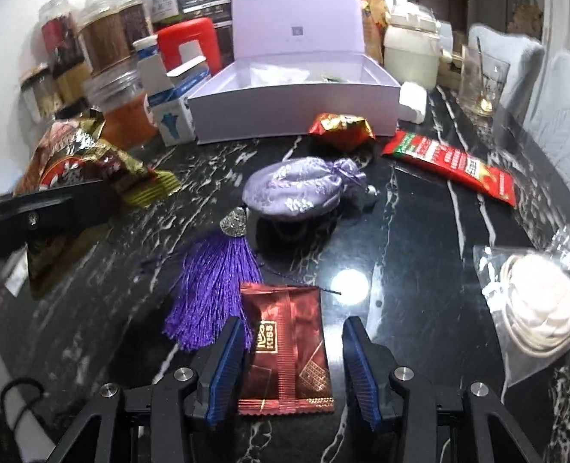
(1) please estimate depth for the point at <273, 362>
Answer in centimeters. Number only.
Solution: 10.9
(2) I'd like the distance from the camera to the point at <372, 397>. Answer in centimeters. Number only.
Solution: 6.4
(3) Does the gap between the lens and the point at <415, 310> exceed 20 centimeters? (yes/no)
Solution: no
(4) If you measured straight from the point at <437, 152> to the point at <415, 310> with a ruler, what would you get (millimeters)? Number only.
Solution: 165
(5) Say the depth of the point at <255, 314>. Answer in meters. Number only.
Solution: 0.127
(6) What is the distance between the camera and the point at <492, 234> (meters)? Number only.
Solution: 0.154
